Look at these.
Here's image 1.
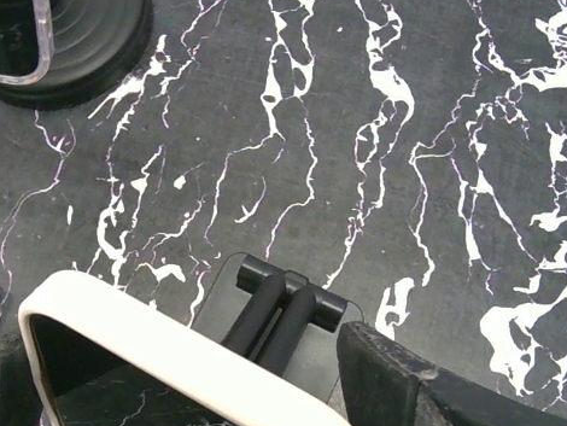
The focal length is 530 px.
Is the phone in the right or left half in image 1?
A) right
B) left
B)
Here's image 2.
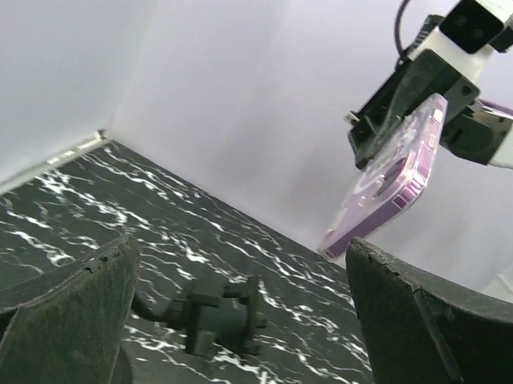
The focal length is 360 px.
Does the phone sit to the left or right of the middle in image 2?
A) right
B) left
A)
